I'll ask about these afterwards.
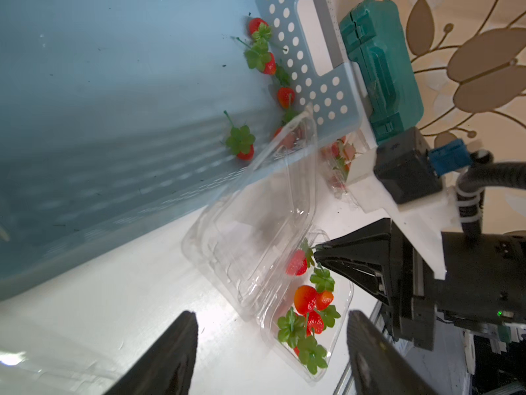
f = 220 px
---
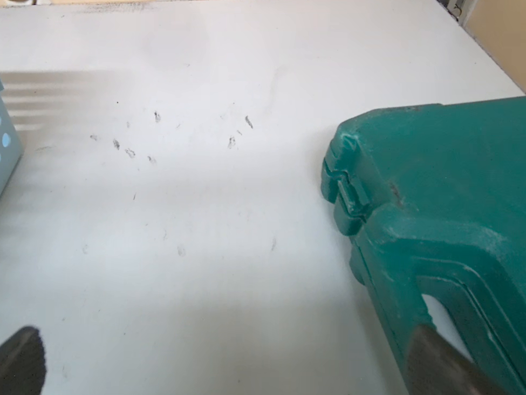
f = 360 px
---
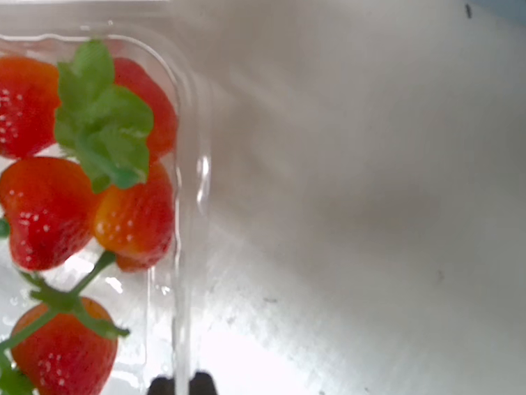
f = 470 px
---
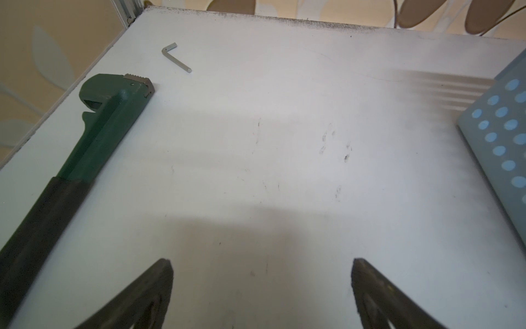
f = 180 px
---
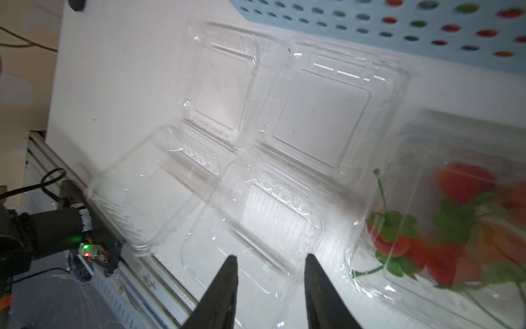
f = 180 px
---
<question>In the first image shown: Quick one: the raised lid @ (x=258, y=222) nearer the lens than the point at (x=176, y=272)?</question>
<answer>no</answer>
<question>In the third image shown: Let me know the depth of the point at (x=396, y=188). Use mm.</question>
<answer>The scene depth at the point at (x=396, y=188) is 146 millimeters.</answer>
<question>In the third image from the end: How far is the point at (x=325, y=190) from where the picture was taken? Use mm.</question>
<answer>The scene depth at the point at (x=325, y=190) is 145 millimeters.</answer>
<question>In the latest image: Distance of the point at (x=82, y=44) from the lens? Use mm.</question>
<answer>In camera coordinates, the point at (x=82, y=44) has a depth of 326 millimeters.</answer>
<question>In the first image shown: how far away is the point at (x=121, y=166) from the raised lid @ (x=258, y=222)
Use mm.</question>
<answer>The Euclidean distance from the raised lid @ (x=258, y=222) to the point at (x=121, y=166) measures 128 millimeters.</answer>
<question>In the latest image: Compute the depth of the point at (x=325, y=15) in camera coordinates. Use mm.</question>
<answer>The depth of the point at (x=325, y=15) is 129 millimeters.</answer>
